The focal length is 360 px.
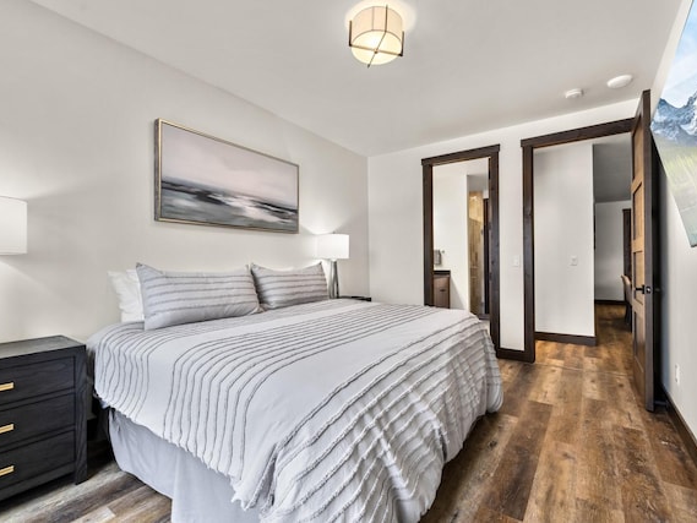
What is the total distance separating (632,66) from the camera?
265 cm

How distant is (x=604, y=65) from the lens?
2642 millimetres

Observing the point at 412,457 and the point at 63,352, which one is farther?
the point at 63,352

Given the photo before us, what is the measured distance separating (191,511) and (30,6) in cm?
265

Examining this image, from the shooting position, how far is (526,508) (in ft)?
4.95

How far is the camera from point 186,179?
262 centimetres

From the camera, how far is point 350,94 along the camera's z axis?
303 cm

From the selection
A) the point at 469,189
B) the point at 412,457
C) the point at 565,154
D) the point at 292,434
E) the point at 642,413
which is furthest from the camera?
the point at 469,189

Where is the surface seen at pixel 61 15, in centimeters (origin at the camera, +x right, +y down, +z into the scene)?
(-164, -141, 203)

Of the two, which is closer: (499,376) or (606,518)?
(606,518)

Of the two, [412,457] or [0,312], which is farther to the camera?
[0,312]

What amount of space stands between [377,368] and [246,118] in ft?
8.57

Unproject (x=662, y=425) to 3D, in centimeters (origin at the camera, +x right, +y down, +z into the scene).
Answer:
(193, 101, 227)

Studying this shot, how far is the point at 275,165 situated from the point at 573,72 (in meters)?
2.50

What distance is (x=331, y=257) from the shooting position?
12.1 feet

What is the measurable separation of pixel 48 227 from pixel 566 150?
5187 mm

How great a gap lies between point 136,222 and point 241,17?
1421 mm

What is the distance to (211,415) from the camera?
1.22 meters

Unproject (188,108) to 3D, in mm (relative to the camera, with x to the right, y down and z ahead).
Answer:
(-1195, -1138, 2656)

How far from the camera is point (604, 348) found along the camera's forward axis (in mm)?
4231

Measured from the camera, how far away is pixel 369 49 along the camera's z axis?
208 centimetres

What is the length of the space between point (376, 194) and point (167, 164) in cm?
282

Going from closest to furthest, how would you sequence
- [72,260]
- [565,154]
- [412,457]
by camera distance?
1. [412,457]
2. [72,260]
3. [565,154]
